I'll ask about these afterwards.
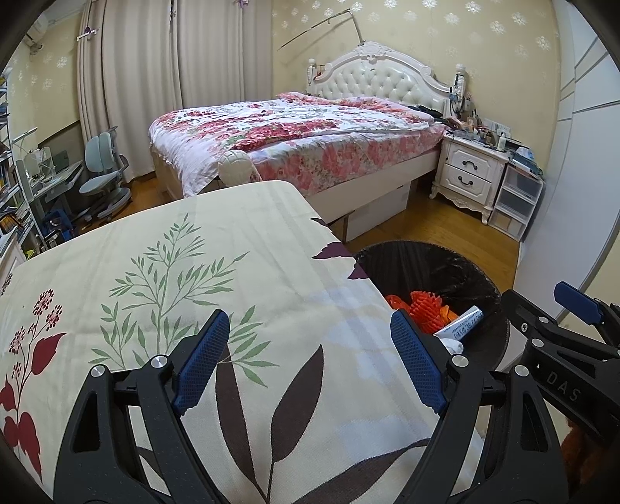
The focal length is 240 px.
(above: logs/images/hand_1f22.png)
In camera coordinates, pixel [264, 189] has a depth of 0.389m.
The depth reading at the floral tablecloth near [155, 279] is 0.221m.
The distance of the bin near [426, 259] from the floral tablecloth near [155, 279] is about 0.410m.
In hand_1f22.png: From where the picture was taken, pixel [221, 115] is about 1.300m away.
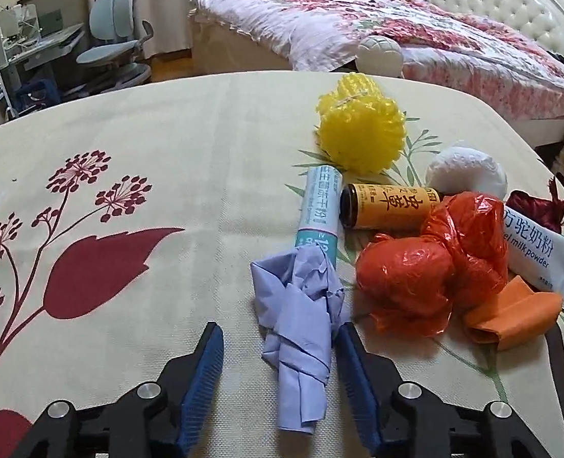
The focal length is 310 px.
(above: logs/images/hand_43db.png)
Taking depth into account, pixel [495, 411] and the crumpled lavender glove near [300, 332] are 0.069m apart.
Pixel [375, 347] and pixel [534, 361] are 0.091m apart.
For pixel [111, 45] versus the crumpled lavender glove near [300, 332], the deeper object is pixel [111, 45].
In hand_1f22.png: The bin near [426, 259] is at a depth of 0.388m.
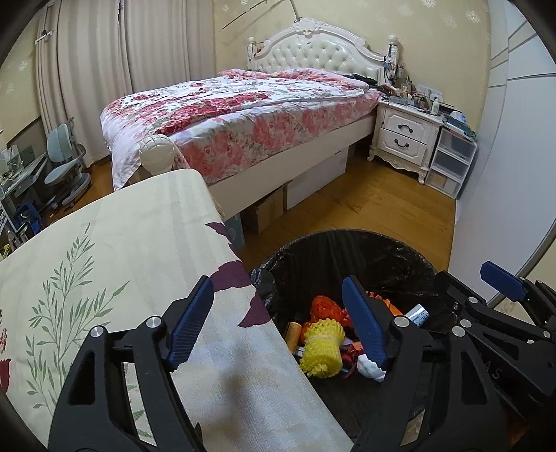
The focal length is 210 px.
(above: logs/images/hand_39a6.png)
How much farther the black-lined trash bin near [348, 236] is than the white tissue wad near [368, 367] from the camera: 0.104m.
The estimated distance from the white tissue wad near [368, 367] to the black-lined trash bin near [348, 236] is 0.183m.
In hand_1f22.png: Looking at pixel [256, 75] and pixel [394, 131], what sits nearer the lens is pixel [394, 131].
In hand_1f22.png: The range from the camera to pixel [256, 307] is 0.200m.
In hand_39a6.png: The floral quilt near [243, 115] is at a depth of 0.634m.
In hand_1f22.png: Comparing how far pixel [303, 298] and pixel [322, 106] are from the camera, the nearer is pixel [303, 298].
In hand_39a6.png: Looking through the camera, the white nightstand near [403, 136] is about 1.359m away.
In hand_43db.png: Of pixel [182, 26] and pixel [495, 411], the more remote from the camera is pixel [182, 26].
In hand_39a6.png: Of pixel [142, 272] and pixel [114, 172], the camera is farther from pixel [114, 172].
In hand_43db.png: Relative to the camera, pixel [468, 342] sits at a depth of 0.120m.
